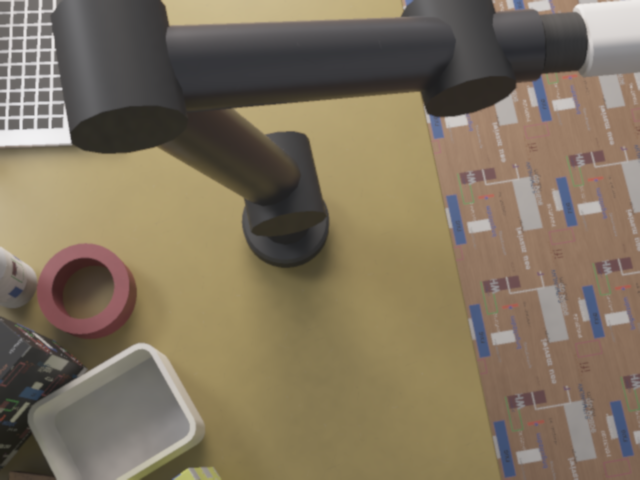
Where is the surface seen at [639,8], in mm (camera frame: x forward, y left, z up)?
(798, -285, 206)

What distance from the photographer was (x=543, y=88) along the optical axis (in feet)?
6.488

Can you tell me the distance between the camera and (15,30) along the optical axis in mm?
1205

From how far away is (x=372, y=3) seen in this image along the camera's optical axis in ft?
4.029

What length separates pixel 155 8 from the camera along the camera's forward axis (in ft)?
2.079

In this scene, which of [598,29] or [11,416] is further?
[11,416]

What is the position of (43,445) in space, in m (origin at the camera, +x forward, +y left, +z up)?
(1.003, 0.310, -0.230)

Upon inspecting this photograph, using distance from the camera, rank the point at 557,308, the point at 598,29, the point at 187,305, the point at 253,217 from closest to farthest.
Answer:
the point at 598,29 < the point at 253,217 < the point at 187,305 < the point at 557,308

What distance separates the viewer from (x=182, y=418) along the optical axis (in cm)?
109.1

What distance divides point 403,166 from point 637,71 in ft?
1.340

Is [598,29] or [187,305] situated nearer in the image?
[598,29]

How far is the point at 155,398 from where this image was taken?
3.597ft

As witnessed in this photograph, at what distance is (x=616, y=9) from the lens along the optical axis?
79.7cm

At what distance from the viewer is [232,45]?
2.159ft

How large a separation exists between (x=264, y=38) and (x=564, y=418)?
135.2cm

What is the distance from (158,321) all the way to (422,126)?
426mm

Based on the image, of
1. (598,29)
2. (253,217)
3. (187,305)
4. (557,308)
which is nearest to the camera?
(598,29)

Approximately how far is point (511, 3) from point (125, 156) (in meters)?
1.176

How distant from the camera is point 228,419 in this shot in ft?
3.587

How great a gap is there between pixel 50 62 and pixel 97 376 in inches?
17.18

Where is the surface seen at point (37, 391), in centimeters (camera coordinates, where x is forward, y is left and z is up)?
(99.9, 31.5, -16.9)

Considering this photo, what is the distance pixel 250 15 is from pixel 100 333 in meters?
0.474

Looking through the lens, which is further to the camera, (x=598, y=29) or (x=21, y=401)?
(x=21, y=401)
